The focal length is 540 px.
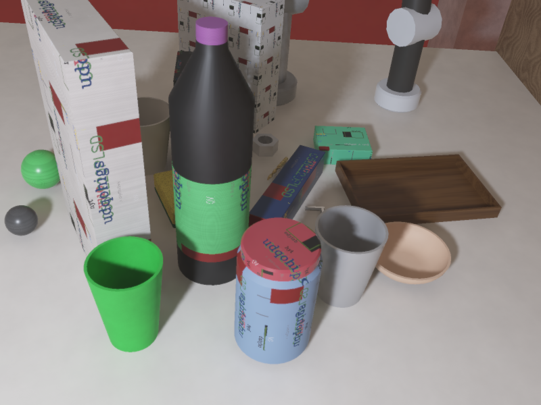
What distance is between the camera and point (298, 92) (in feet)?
3.55

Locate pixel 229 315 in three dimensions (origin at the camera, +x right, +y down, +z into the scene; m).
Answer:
(-0.048, 0.132, 0.633)

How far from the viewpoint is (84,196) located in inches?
21.42

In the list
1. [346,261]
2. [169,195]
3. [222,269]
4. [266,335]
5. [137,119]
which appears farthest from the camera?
[169,195]

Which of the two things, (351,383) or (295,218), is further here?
(295,218)

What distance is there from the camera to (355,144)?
888 mm

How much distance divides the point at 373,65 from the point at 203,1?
47.6 cm

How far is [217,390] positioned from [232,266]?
155 mm

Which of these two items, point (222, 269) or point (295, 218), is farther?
point (295, 218)

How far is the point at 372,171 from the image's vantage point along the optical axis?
877mm

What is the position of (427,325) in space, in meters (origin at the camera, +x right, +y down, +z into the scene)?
(0.184, 0.145, 0.640)

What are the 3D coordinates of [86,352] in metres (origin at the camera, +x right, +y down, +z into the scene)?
(-0.196, 0.160, 0.582)

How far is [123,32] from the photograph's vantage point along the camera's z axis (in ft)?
4.13

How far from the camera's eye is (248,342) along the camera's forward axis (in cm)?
57.0

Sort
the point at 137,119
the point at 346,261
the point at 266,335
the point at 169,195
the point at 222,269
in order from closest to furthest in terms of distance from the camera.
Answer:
the point at 137,119, the point at 266,335, the point at 346,261, the point at 222,269, the point at 169,195

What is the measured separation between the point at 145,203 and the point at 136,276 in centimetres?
8.6

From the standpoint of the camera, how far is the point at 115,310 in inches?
20.85

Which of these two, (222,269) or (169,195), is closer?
(222,269)

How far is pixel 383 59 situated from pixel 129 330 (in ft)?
2.97

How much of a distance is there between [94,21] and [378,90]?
0.65m

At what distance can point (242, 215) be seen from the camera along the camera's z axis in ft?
2.04

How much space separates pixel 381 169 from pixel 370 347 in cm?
35.5

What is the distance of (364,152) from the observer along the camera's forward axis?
2.875ft
